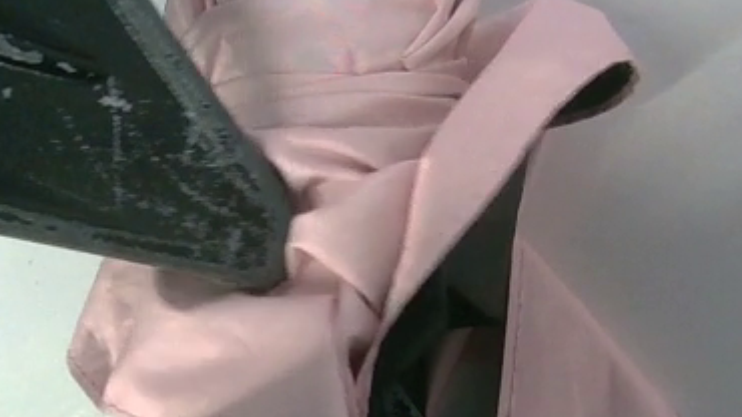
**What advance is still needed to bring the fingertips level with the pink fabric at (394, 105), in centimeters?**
I'd say 1.8 cm.

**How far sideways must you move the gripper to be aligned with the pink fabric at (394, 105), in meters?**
It's 0.015 m right.

